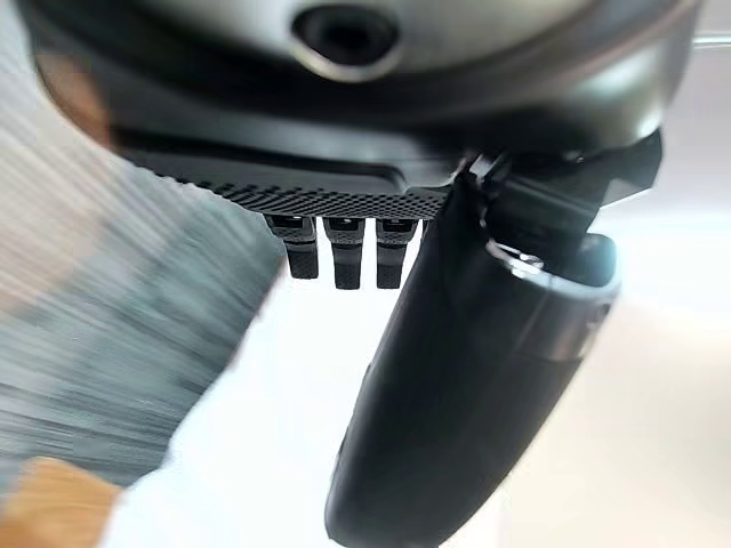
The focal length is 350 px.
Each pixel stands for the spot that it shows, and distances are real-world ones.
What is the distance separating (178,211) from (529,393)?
860 millimetres

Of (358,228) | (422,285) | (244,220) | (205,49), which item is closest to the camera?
(205,49)

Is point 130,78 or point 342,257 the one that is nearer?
point 130,78

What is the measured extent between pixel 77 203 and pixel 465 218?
2.520ft

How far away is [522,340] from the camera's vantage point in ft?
0.20

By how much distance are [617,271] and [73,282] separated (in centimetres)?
80.3

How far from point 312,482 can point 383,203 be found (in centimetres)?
52.4

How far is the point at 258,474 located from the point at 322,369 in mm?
177

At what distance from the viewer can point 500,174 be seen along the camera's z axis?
60 millimetres

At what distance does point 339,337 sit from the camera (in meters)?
0.62

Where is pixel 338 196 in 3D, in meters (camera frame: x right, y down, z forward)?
(-0.010, -0.021, 0.079)

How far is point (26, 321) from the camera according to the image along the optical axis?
1.831 feet

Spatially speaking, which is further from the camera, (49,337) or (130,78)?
(49,337)

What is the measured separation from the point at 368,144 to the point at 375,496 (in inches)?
3.13

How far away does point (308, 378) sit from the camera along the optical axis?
0.59 meters

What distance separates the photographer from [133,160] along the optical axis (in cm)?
6.2

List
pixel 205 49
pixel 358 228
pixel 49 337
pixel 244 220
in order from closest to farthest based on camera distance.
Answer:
pixel 205 49
pixel 358 228
pixel 49 337
pixel 244 220

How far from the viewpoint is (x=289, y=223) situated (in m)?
0.14

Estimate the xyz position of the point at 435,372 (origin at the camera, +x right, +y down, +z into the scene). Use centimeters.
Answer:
(1.1, 1.7, 6.9)

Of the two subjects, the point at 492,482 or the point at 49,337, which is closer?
the point at 492,482

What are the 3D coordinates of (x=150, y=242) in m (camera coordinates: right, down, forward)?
(-0.480, -0.093, 0.719)

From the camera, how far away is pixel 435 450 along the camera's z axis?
0.07 metres

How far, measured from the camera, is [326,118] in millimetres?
53
